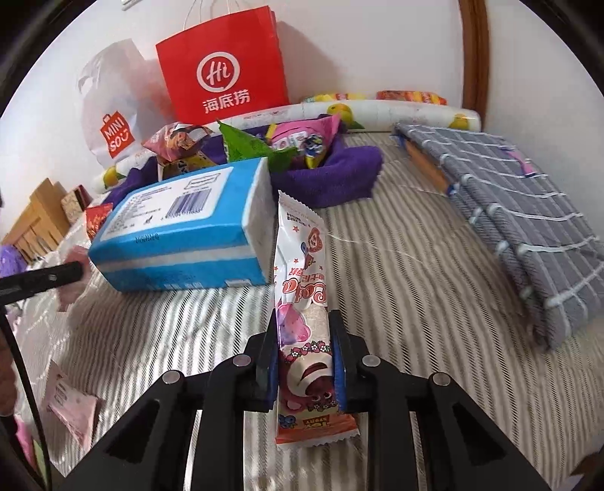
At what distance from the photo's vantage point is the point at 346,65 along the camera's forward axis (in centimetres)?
38.6

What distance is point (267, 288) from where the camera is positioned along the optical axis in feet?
0.508

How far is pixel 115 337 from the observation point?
0.438 feet

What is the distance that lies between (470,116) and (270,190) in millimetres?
439

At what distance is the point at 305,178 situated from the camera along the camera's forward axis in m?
0.190

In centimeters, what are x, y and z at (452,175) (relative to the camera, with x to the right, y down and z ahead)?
(14.6, -8.2, 19.1)

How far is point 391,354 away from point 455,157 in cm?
20.7

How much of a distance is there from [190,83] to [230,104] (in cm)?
9.9

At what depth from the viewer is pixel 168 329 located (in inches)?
5.43

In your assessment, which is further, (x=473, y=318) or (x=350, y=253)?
(x=350, y=253)

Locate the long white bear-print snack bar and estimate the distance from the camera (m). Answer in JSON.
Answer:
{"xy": [302, 302], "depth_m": 0.101}

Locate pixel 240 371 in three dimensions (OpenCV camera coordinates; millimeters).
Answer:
(-23, 40, 72)

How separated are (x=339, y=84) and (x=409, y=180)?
36.2 centimetres

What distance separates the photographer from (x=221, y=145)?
0.345 metres

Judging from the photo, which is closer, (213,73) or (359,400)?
(359,400)

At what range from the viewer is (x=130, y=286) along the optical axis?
6.29 inches

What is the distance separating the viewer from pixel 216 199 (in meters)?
0.133

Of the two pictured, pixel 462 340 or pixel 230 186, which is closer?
pixel 462 340
